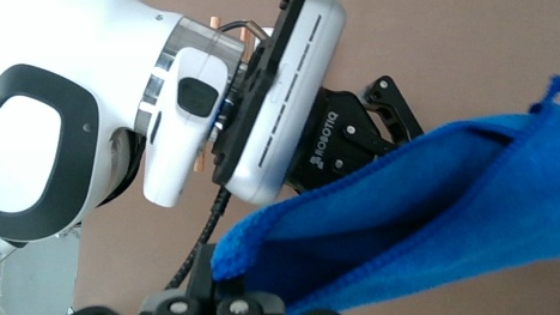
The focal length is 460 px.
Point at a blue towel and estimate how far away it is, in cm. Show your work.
Pixel: (492, 193)
Edge pixels: (384, 157), (439, 284)
Apparent span = √((439 - 384)² + (284 - 157)²) = 138 px
Real span ≈ 5.2 cm
Depth = focal length · real span / apparent span = 460 · 5.2 / 138 = 17.3 cm
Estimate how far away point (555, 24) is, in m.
0.508
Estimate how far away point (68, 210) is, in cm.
27.9
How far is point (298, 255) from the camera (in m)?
0.160
